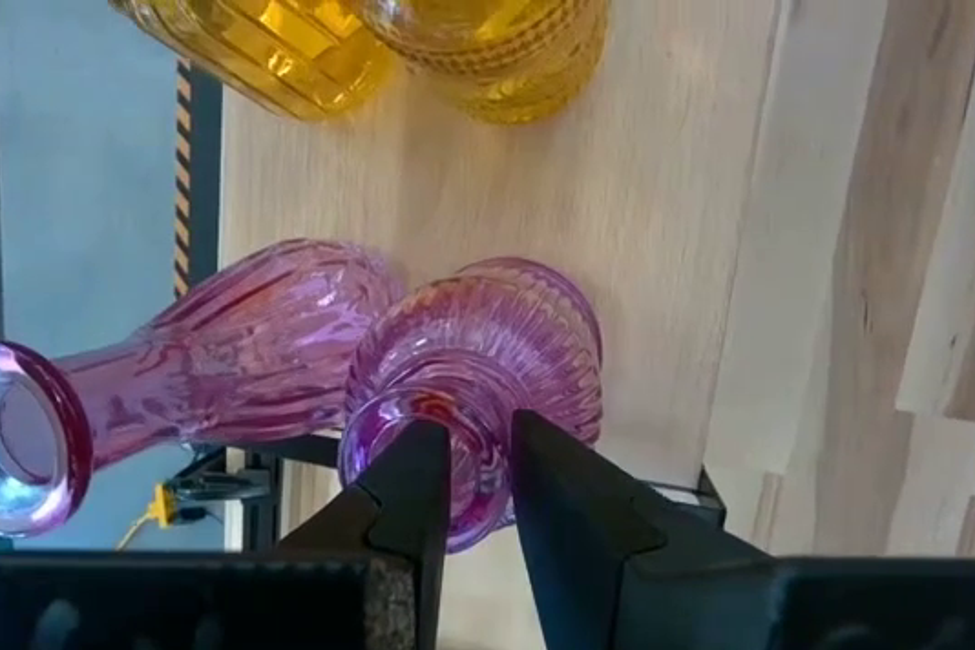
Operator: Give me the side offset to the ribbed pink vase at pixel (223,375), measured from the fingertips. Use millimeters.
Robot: Estimate: 64 mm to the left.
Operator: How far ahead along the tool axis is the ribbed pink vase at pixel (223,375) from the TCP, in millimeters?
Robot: Around 42 mm forward.
